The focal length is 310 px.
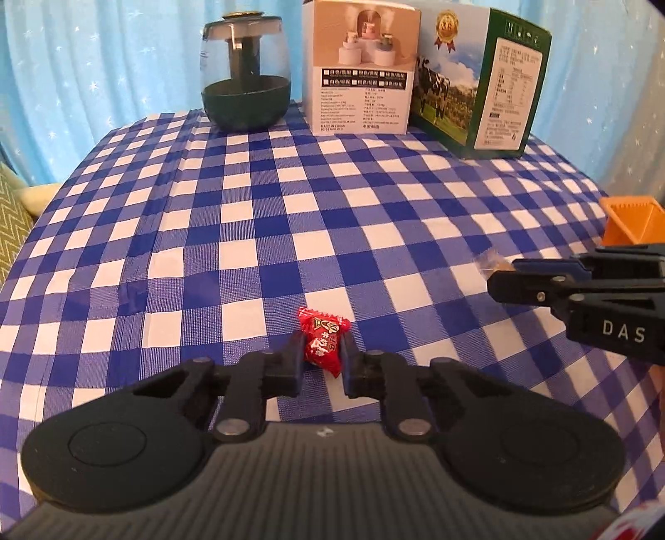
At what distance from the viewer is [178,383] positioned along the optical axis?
0.082 meters

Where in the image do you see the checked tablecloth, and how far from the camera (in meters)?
(249, 232), 0.242 meters

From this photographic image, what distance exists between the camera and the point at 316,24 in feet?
0.910

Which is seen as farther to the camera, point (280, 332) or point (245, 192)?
point (245, 192)

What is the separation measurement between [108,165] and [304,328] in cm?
37.6

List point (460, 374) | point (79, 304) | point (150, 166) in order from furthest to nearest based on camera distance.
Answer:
point (150, 166) → point (79, 304) → point (460, 374)

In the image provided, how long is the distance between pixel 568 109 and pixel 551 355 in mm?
777

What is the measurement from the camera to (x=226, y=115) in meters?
0.361

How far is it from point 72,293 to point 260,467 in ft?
0.782

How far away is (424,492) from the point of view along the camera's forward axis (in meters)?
0.041

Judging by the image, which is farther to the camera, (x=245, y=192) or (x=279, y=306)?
(x=245, y=192)

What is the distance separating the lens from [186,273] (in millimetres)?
211

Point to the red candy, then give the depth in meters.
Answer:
(322, 341), 0.150 meters

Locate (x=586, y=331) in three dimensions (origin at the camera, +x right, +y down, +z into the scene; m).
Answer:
(0.104, 0.027, 0.088)

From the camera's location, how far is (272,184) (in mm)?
292

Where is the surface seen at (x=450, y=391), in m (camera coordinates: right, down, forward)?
(0.034, 0.035, 0.075)

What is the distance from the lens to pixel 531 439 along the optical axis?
0.155 ft

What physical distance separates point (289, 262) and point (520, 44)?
1.191 ft

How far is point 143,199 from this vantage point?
273 millimetres
